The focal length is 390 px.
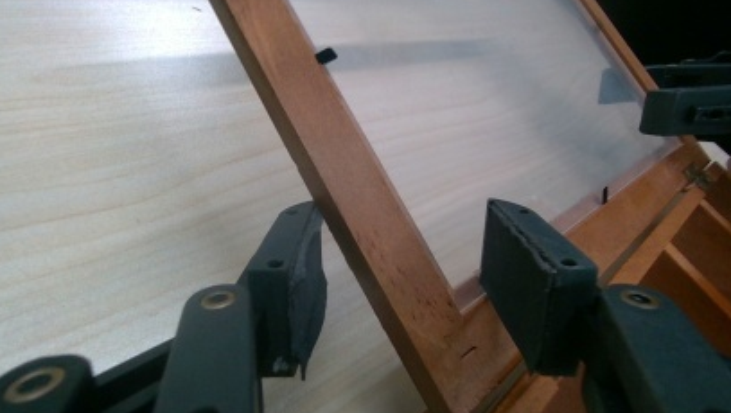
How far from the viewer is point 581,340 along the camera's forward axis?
0.07 metres

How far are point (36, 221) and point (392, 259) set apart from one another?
0.11m

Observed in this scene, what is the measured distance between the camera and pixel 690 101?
7.53 inches

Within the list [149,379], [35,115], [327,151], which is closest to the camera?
[149,379]

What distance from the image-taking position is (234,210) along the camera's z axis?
14.8 centimetres

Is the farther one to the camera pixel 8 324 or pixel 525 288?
pixel 8 324

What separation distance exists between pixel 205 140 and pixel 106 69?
0.170 ft

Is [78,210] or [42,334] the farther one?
[78,210]

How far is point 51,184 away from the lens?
0.416 ft

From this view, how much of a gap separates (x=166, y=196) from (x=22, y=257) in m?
0.04

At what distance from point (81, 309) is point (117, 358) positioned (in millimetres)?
18

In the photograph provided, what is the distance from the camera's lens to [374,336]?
0.462 feet

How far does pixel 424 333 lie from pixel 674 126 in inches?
7.60

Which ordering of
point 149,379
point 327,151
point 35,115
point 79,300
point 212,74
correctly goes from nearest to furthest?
point 149,379 < point 327,151 < point 79,300 < point 35,115 < point 212,74

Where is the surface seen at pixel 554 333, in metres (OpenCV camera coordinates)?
(0.034, 0.023, 0.070)

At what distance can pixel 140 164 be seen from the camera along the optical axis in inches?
5.65

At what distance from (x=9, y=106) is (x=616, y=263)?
21.8 centimetres

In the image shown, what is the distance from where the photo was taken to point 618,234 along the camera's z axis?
152 millimetres

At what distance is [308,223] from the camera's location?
3.49 inches

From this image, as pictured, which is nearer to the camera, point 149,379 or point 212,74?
point 149,379

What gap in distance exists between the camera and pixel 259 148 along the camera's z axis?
170 mm

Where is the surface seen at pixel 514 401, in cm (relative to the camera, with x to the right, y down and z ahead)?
(3.0, 3.9, 7.8)

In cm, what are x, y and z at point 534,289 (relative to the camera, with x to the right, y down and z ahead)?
(3.2, 1.6, 7.4)
